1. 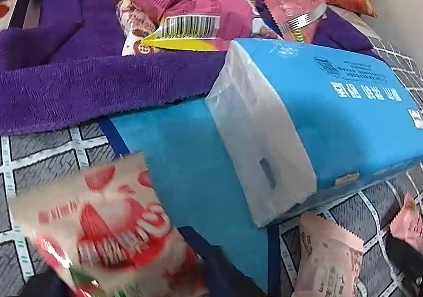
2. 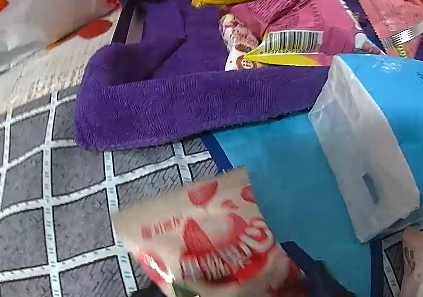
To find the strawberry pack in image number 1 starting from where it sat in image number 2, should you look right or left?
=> left
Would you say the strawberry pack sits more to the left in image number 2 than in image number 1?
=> no
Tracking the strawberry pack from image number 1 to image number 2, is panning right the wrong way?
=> no
